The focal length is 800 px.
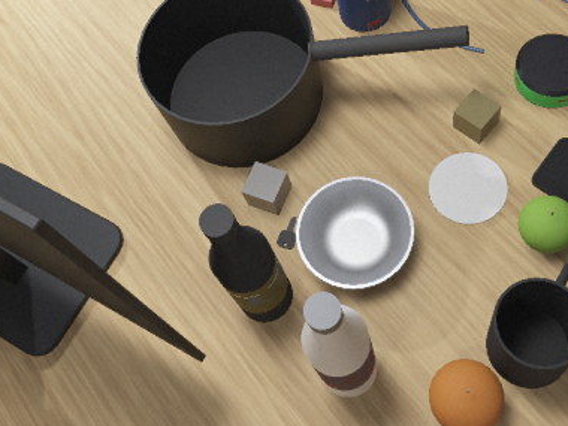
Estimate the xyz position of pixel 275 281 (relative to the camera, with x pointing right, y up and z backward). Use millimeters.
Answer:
(-8, -67, -791)

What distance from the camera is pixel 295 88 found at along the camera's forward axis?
847 mm

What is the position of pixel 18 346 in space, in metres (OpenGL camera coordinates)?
(-0.290, -0.145, -0.900)

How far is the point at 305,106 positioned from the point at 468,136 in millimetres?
192

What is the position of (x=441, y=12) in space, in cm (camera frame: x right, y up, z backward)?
(19.8, 25.1, -98.2)

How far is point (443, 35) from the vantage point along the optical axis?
80.8 centimetres

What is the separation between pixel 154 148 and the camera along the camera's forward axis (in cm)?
97.6

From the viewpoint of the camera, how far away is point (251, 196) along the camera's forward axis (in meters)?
0.89

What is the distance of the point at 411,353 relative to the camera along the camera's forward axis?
0.84 m

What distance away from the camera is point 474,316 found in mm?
840

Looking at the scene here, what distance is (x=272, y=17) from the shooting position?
971mm

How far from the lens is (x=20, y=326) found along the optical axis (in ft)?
2.98

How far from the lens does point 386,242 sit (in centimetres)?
88.0
